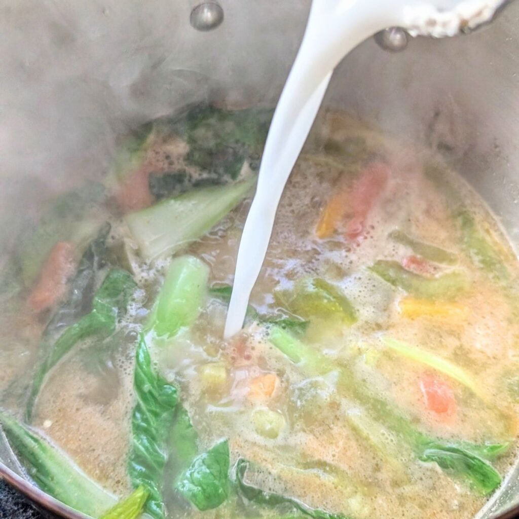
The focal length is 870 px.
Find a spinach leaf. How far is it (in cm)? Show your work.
Pixel: (86, 326)
Endpoints: (25, 416), (130, 275)
Span in pixels = √((130 − 25)² + (416 − 275)²) = 176 px
Actual span ≈ 8.1 cm
Distance from the camera = focal length × actual span / span in pixels = 870 × 8.1 / 176 = 40.0 cm
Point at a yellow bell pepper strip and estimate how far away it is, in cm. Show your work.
Pixel: (431, 308)
Endpoints: (398, 306), (468, 311)
Span in pixels = √((468 − 398)² + (311 − 306)²) = 70 px
Actual span ≈ 3.4 cm
Distance from the camera = focal length × actual span / span in pixels = 870 × 3.4 / 70 = 42.3 cm
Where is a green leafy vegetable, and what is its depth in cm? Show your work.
Pixel: (397, 420)
Endpoints: (270, 333), (498, 482)
Span in pixels = √((498 − 270)² + (482 − 333)²) = 272 px
Actual span ≈ 11.9 cm
Distance from the camera = focal length × actual span / span in pixels = 870 × 11.9 / 272 = 38.1 cm
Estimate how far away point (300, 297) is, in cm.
41.9
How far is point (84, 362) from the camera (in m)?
0.39
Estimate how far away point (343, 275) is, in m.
0.43
